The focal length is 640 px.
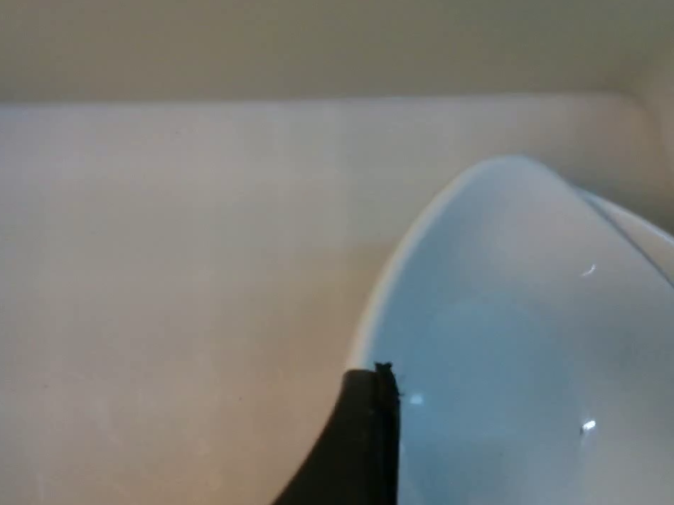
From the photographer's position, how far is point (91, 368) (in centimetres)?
21.7

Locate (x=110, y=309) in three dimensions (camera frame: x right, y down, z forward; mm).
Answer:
(-79, 20, 224)

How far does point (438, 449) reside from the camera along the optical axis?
9.0 cm

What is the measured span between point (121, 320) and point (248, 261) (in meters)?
0.049

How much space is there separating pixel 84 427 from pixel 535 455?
0.147 m

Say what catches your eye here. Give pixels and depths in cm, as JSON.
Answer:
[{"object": "top plate", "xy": [541, 339], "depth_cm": 21.6}]

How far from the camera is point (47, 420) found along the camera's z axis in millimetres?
211

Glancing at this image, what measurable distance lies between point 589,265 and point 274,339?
11.0 centimetres

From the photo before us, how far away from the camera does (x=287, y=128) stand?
10.13 inches

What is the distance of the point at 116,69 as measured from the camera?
0.229 meters

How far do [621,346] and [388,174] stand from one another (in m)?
0.106

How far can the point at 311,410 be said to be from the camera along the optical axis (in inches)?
8.85

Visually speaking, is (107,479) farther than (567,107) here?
No

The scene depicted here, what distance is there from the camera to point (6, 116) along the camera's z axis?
24.0cm

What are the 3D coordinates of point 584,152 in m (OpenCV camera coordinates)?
(0.104, -0.042, 0.273)

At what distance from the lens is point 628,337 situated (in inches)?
8.28

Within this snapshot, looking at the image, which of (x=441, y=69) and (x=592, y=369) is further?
(x=441, y=69)
